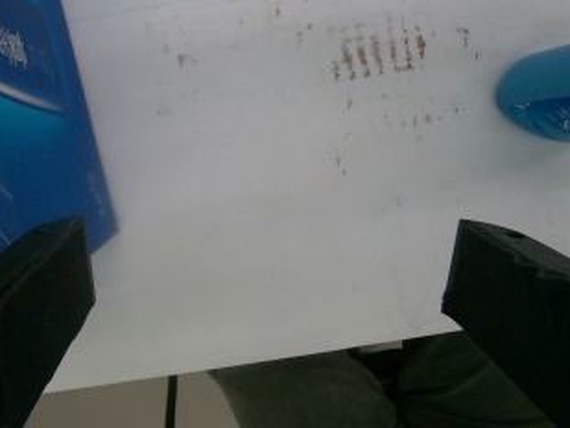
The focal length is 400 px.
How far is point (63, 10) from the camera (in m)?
0.292
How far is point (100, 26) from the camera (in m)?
0.296
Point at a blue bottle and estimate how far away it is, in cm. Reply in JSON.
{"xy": [556, 95], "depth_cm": 25.4}
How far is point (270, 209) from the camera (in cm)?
32.4
